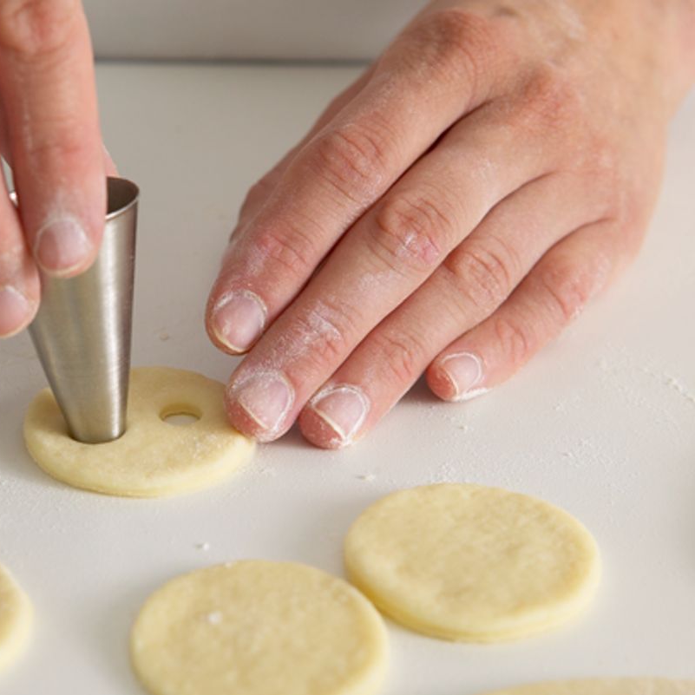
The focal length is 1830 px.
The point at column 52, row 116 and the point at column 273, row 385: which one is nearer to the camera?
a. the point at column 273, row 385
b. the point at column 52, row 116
b

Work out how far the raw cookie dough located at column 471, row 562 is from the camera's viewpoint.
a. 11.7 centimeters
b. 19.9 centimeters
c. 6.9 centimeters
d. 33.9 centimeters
d

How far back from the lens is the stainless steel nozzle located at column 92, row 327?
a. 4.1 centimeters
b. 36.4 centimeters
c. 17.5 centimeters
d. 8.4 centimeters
b

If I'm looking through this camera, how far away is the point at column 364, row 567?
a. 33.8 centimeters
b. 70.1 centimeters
a

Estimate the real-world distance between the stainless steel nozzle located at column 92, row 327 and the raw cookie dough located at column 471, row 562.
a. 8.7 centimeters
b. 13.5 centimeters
a

